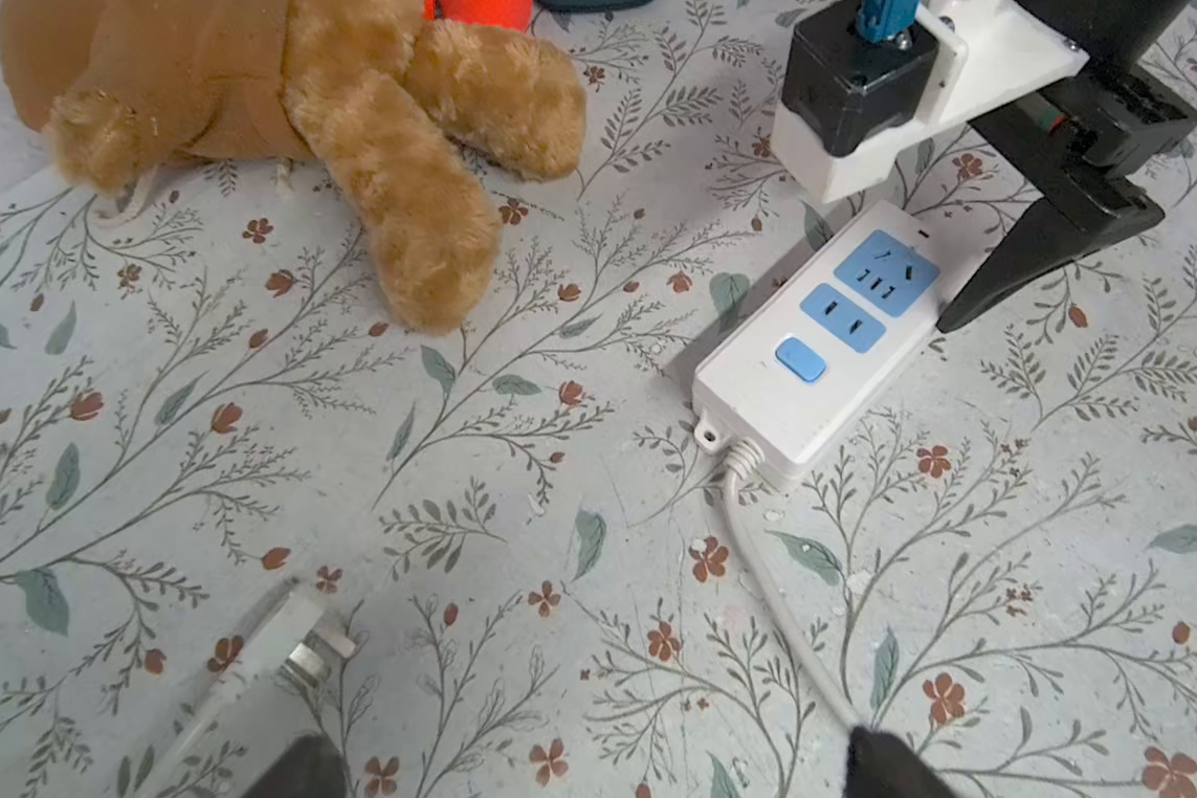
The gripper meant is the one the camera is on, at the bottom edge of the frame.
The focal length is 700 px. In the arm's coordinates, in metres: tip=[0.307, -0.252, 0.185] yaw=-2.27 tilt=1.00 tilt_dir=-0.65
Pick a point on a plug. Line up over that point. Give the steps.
Plug: at (300, 638)
Where the gripper would land: (659, 792)
Error right in the picture ≈ -0.132 m
Error up in the picture ≈ 0.048 m
Picture right, in the arm's axes = (cos(yaw), sin(yaw)) = (cos(-2.27), sin(-2.27)) = (-0.644, -0.765)
Picture up, in the arm's axes = (-sin(yaw), cos(yaw)) = (0.765, -0.644)
Move = error right × picture right + error up × picture up = -0.132 × (-0.644, -0.765) + 0.048 × (0.765, -0.644) = (0.122, 0.070) m
Target = tip + move = (0.307, -0.252) + (0.122, 0.070) = (0.429, -0.182) m
Length of the move = √(0.122² + 0.070²) = 0.141 m
Lined up before moving (within 0.02 m)? 0.141 ≥ 0.02, so no
